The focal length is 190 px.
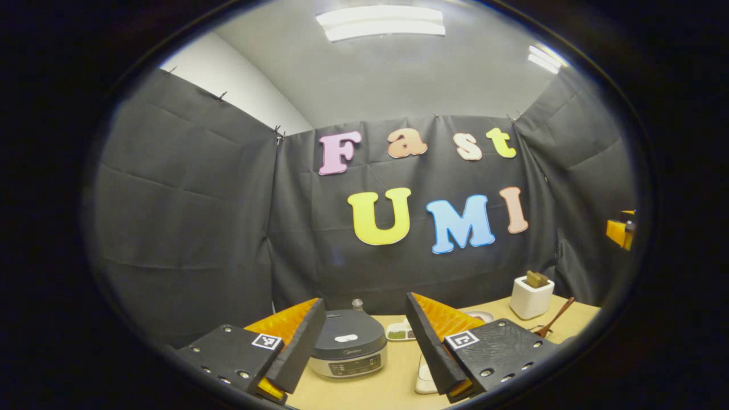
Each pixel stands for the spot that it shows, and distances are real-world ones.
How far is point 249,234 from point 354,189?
695mm

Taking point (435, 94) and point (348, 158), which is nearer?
point (348, 158)

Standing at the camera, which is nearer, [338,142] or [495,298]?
[495,298]

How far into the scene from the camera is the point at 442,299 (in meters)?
0.766

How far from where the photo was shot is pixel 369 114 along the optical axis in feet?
9.345

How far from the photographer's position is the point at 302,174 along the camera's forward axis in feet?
3.774

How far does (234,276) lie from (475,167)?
1.538 metres

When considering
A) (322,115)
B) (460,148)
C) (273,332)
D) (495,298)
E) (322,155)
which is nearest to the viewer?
(273,332)

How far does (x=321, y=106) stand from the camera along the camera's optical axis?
104.27 inches

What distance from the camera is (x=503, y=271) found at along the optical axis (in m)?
0.718

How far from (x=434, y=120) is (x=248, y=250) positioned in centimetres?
155.0

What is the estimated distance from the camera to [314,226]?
1.013 meters

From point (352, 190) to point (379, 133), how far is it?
0.505 meters

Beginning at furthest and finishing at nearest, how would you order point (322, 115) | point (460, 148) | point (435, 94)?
point (322, 115) → point (435, 94) → point (460, 148)

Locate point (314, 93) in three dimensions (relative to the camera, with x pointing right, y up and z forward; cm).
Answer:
(-78.7, 204.0, 227.9)

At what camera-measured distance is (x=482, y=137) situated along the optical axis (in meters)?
0.988

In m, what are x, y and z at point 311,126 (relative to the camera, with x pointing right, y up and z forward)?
(-1.051, 1.826, 3.211)

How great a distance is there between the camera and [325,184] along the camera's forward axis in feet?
3.580

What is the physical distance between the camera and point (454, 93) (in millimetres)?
2010

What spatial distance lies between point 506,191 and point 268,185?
61.09 inches

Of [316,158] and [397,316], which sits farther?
[316,158]

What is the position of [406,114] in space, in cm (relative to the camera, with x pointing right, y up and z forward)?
(75.1, 183.0, 276.0)

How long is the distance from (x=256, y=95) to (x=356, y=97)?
155.1 cm
